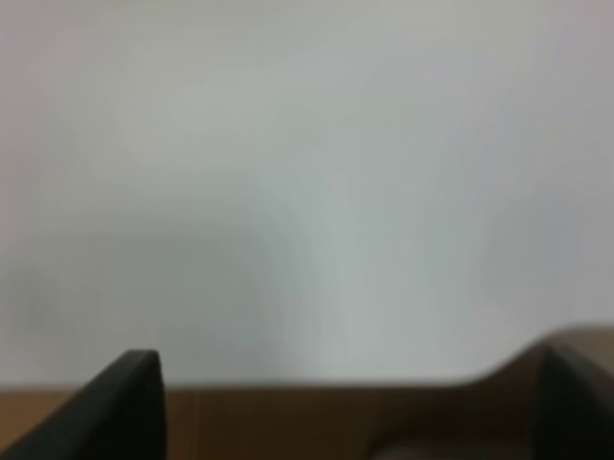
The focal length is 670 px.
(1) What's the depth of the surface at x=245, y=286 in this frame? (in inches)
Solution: 12.0 in
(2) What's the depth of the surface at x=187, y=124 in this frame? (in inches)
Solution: 12.1 in
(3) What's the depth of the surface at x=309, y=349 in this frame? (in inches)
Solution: 12.0 in
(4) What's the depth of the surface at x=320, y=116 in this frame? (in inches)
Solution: 12.3 in
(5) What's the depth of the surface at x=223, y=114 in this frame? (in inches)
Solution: 12.2 in
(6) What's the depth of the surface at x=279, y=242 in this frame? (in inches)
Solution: 12.1 in
